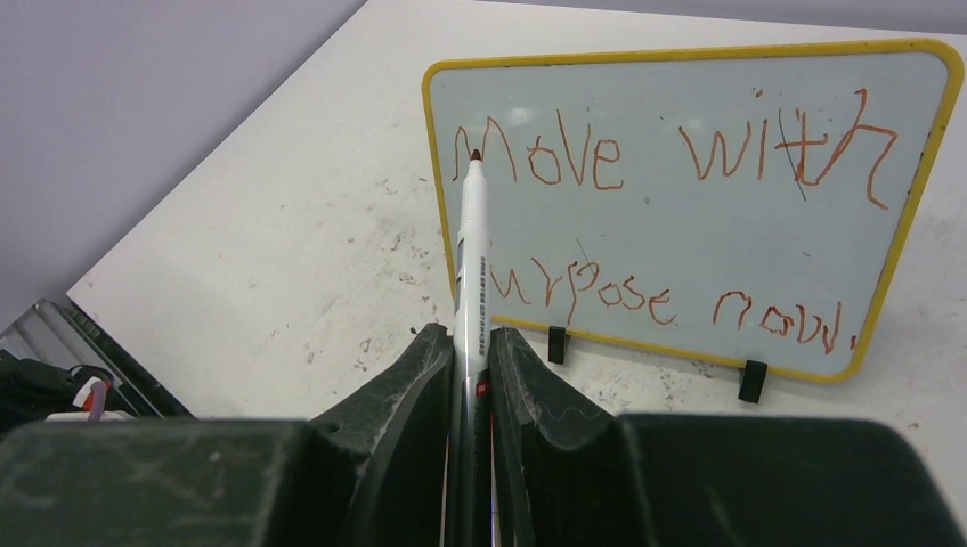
Input: Which has more distance from the camera: the whiteboard located at (x=706, y=173) or the marker located at (x=468, y=462)?
(1) the whiteboard
(2) the marker
Output: 1
Input: What's the physical length of the whiteboard located at (x=706, y=173)?
(1) 8.2 centimetres
(2) 29.7 centimetres
(3) 15.6 centimetres
(4) 56.6 centimetres
Output: 2
